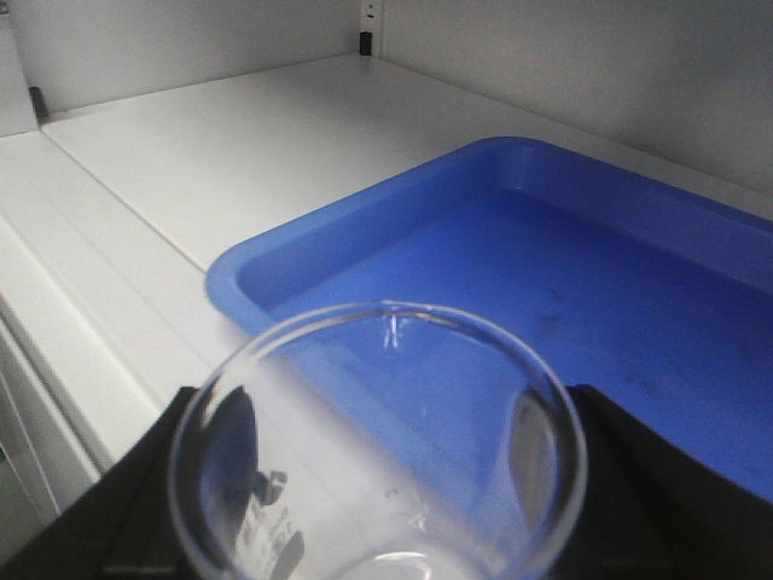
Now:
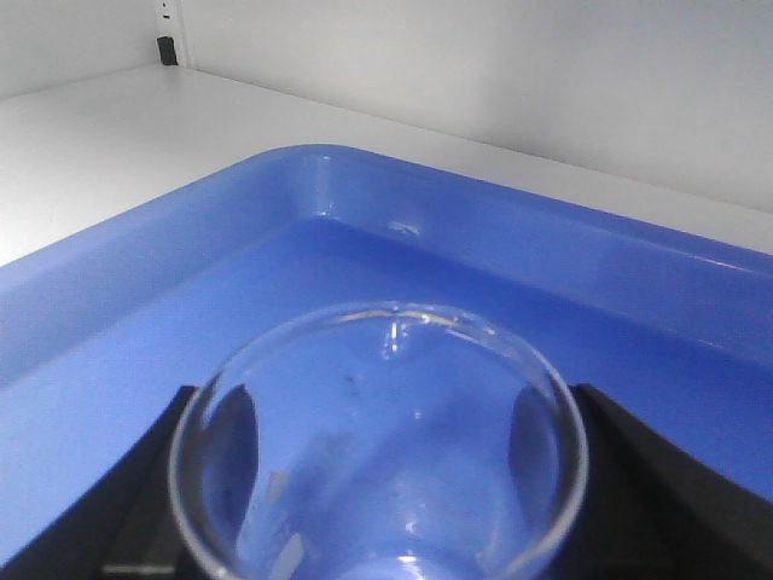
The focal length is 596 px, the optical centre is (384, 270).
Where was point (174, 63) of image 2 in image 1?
[368, 54]
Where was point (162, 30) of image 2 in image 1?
[364, 26]
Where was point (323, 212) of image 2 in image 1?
[518, 186]
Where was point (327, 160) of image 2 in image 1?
[530, 150]
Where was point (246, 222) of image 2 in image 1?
[474, 188]
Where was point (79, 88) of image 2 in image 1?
[303, 70]
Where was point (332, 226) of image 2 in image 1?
[524, 198]
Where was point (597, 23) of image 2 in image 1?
[743, 65]
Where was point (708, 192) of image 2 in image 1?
out of view
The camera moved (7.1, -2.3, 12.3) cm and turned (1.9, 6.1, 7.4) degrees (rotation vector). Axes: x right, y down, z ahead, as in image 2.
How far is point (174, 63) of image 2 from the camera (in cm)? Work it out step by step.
Same point in image 1: (368, 54)
Lens distortion: small
With the camera's turn undone = (368, 54) rotated by (-1.9, -6.1, -7.4) degrees = (278, 82)
Disparity in x = 278 - 174 = 104 px
Pixels from centre = 278 - 384 = -106 px
Depth = (focal length * move right - pixels from centre * move ahead) / disparity = (596 * 7.1 - (-106) * 12.3) / 104 = (4231.6 - (-1303.8)) / 104 = 5535.4 / 104 = 53.2 cm
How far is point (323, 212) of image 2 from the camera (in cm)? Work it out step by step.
Same point in image 1: (518, 186)
Lens distortion: small
With the camera's turn undone = (518, 186) rotated by (-1.9, -6.1, -7.4) degrees = (442, 195)
Disparity in x = 442 - 323 = 119 px
Pixels from centre = 442 - 384 = 58 px
Depth = (focal length * move right - pixels from centre * move ahead) / disparity = (596 * 7.1 - 58 * 12.3) / 119 = (4231.6 - 713.4) / 119 = 3518.2 / 119 = 29.6 cm
